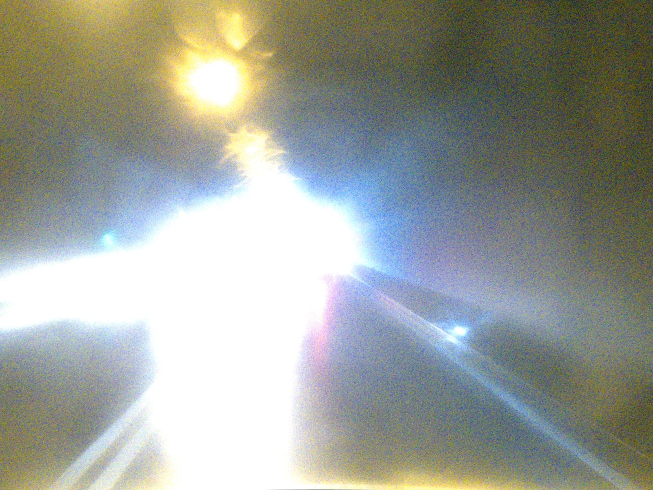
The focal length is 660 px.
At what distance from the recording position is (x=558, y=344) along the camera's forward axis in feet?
26.9

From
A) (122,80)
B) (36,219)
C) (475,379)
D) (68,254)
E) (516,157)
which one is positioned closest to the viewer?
(475,379)

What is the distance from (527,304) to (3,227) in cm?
1101

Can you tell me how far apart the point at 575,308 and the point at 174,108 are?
40.8 ft

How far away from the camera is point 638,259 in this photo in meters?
7.59

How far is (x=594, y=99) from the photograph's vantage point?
8442mm

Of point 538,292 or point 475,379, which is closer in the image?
point 475,379

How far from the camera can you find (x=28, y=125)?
1526cm

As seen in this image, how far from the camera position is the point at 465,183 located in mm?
15471

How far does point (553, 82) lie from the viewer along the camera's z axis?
31.2ft

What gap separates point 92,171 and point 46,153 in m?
3.40

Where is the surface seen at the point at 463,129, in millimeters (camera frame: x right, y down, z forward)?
(2967, -2385, 14330)

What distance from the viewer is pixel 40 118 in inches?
611

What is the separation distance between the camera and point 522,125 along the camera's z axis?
11096mm

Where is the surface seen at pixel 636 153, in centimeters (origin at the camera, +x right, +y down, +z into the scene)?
(356, -100, 760)

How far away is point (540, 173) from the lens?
10872 millimetres

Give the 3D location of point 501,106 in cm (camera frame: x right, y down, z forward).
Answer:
(310, -234, 1170)

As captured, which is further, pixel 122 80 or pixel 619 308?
pixel 122 80

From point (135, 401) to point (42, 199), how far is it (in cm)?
1215

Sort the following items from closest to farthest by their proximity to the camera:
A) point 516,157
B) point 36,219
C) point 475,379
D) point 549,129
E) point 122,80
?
point 475,379
point 549,129
point 516,157
point 122,80
point 36,219

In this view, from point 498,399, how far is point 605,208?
3046 mm

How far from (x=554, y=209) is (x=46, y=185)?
42.2ft
